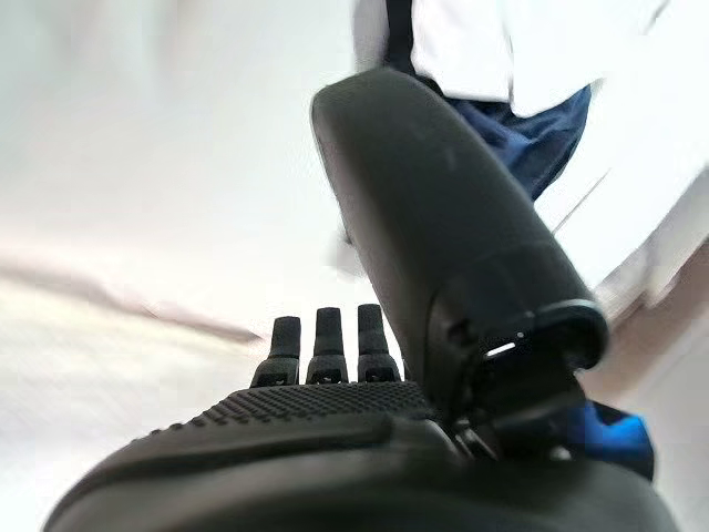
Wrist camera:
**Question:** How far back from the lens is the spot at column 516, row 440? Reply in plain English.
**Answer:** The camera is separated from the spot at column 516, row 440 by 5.0 centimetres.

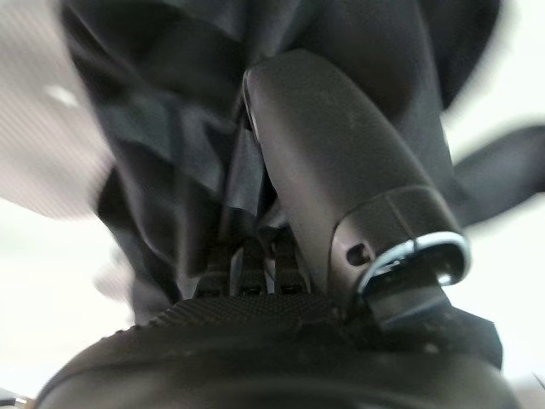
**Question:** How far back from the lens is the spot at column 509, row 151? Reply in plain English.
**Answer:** The camera is separated from the spot at column 509, row 151 by 20.1 centimetres.

